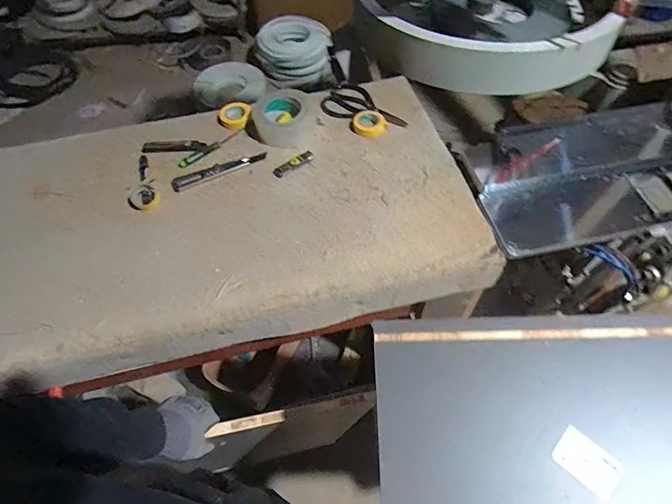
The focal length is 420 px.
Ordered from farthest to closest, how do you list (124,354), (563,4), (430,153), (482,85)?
(482,85), (563,4), (430,153), (124,354)

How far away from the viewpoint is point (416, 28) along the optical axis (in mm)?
999

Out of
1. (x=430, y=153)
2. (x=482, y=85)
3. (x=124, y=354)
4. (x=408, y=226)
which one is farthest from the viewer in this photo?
(x=482, y=85)

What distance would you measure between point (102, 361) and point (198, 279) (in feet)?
0.610

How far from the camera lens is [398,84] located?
0.953 metres

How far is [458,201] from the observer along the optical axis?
2.487 ft

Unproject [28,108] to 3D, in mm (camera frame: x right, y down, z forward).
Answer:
(-1585, -738, 2161)

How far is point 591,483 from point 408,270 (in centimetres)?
35.9

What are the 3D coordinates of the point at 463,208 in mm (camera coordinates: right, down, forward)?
(228, -77, 748)

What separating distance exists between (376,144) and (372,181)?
0.098 meters

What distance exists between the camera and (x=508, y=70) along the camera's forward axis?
131.5 cm

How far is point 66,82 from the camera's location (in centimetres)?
223.9

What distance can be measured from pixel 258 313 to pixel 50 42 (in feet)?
6.992

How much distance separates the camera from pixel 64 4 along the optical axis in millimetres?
1761

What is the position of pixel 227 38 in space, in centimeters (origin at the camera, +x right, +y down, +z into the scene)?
(-67.6, -132.3, 259.9)

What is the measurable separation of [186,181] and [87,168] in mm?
204

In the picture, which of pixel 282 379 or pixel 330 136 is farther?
pixel 282 379

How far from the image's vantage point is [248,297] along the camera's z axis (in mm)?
661

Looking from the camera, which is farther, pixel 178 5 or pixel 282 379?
pixel 178 5

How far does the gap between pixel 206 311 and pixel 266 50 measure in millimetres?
2121

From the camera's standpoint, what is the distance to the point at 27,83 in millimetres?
2139

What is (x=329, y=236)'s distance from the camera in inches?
28.74
